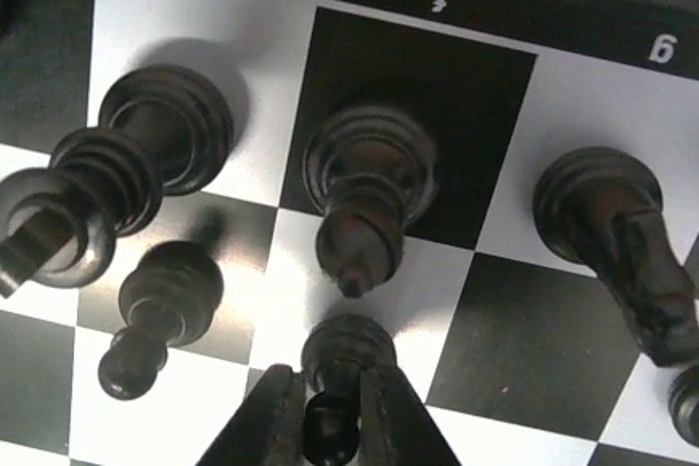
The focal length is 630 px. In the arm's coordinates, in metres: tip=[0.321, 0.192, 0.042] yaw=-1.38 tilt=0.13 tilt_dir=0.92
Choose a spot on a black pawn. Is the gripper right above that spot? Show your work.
Black pawn: pixel (172, 298)
Where the gripper would land: (338, 400)
Gap right in the image ≈ -0.026 m
Gap up in the image ≈ 0.013 m
Image right, in the arm's axes = (cos(yaw), sin(yaw)) = (cos(-1.38), sin(-1.38)) = (0.190, -0.982)
Image up, in the arm's axes = (-sin(yaw), cos(yaw)) = (0.982, 0.190)
Move = gap right * image right + gap up * image up = -0.026 * (0.190, -0.982) + 0.013 * (0.982, 0.190) = (0.008, 0.028) m
Goal = tip + move = (0.321, 0.192) + (0.008, 0.028) = (0.329, 0.220) m
Length of the move = sqrt(0.008^2 + 0.028^2) = 0.029 m
Lined up (within 0.02 m)? 0.029 >= 0.02, so no
